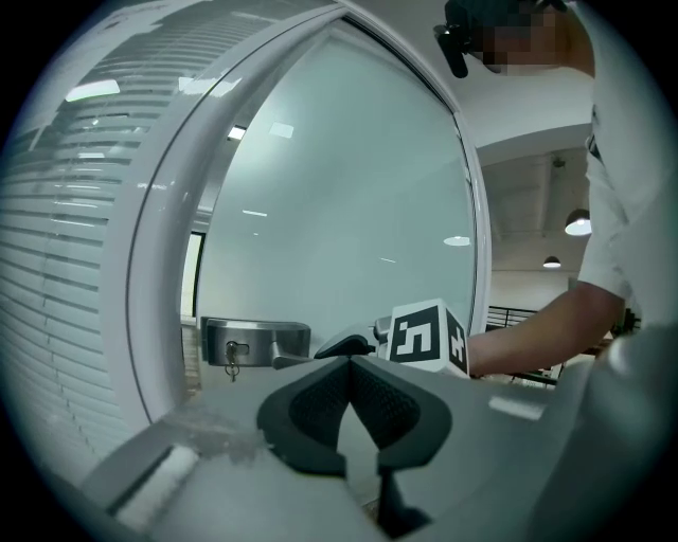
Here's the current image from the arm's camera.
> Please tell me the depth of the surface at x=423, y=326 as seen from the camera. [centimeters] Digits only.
14.4
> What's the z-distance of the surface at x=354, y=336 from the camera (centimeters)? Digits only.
22.6
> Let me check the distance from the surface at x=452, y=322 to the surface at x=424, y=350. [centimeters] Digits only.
4.6
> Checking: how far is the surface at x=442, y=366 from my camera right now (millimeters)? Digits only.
104
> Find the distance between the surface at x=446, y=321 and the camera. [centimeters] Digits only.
13.1
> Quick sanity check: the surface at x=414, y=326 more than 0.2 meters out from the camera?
No
